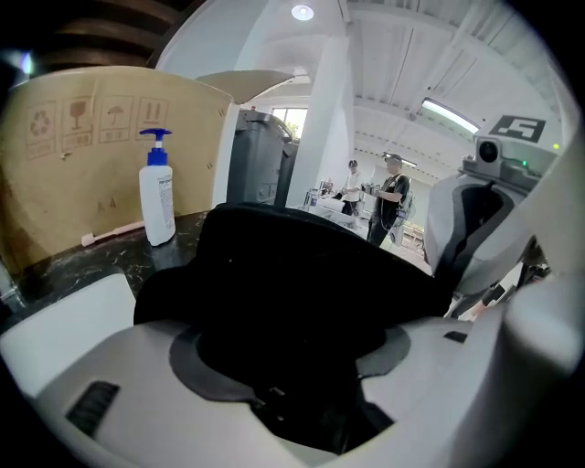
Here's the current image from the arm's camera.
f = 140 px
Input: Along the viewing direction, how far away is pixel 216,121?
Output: 0.2m.
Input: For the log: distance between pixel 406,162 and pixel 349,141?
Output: 2.0m.
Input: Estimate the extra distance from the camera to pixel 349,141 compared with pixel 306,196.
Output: 2.9m.
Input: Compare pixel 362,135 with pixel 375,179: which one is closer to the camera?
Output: Pixel 362,135.
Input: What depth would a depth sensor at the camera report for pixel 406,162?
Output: 3.4m.
